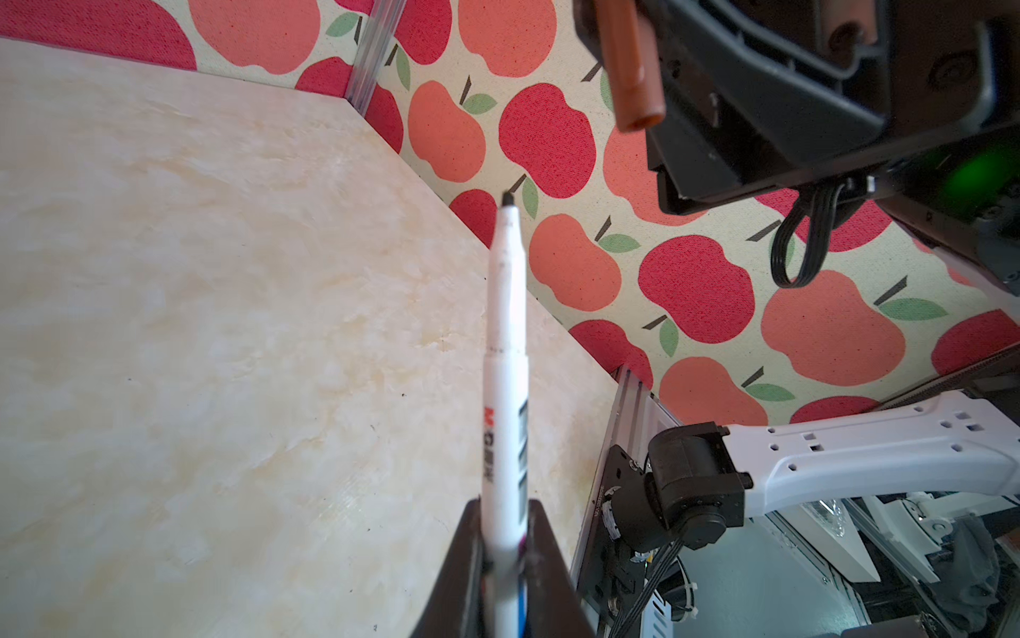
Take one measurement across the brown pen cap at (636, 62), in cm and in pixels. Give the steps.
True size ≈ 1.1 cm
Edges: (605, 67), (658, 59)
Size in the image = √((658 − 605)² + (67 − 59)²) = 54 px
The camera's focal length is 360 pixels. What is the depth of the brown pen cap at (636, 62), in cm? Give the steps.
Depth = focal length × true size ÷ size in the image = 360 × 1.1 ÷ 54 = 7.3 cm
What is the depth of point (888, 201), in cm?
19.2
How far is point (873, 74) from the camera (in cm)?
9.2
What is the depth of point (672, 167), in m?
0.122
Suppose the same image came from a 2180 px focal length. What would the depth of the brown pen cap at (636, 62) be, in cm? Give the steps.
Depth = focal length × true size ÷ size in the image = 2180 × 1.1 ÷ 54 = 44.4 cm
